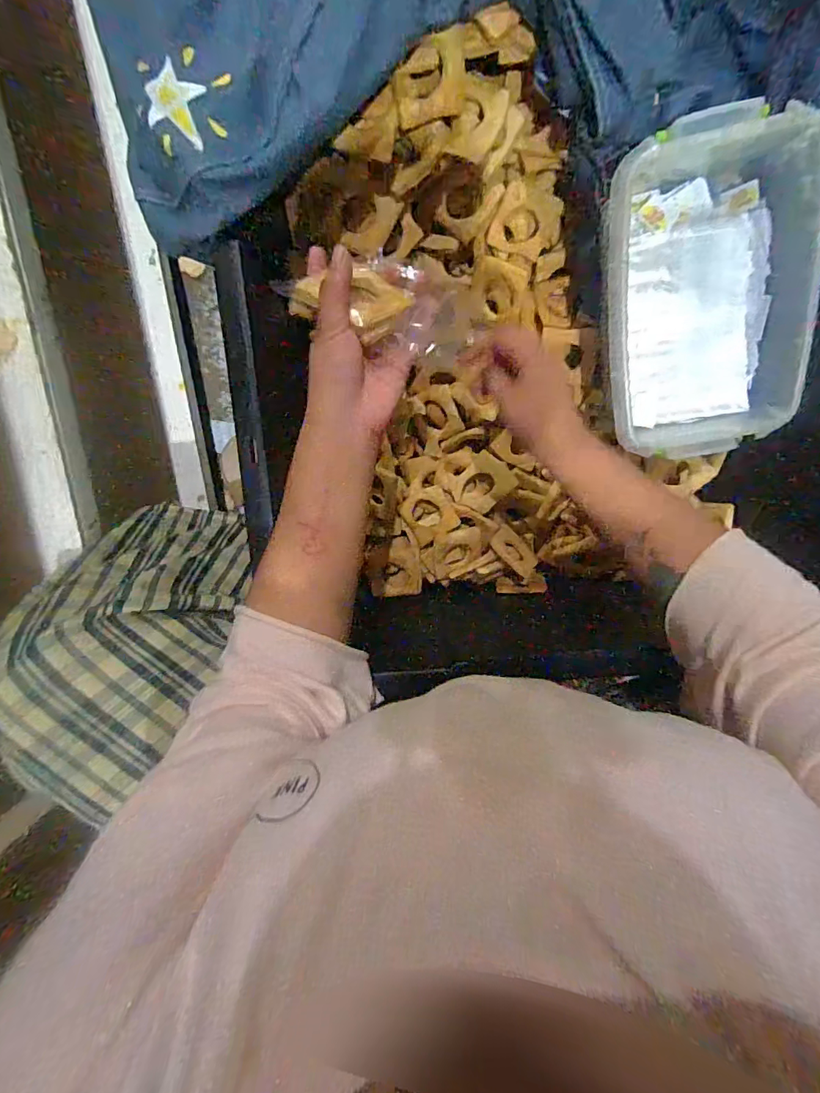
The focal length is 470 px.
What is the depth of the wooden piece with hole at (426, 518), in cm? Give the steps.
Edge pixels: (420, 484), (421, 546)
Actual span ~ 7.1 cm
Apparent span = sqrt((421 - 420)**2 + (546 - 484)**2) = 62 px
Depth = focal length * actual span / apparent span = 470 * 7.1 / 62 = 53.8 cm
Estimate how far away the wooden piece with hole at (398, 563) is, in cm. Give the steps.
Edge pixels: (394, 537), (394, 596)
Actual span ~ 7.0 cm
Apparent span = 596 - 537 = 59 px
Depth = focal length * actual span / apparent span = 470 * 7.0 / 59 = 55.8 cm
